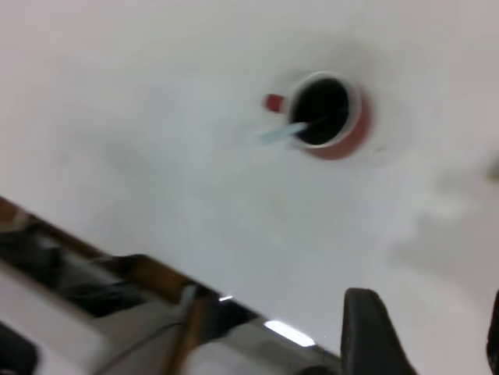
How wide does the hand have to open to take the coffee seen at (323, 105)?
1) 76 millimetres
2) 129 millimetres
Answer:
1
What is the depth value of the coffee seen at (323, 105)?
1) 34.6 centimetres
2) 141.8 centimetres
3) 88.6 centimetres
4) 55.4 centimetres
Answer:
4
